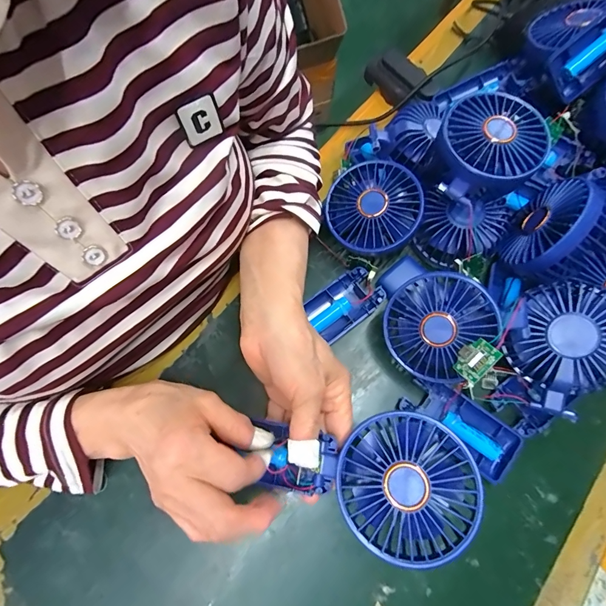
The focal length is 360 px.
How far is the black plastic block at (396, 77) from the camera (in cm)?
40.7
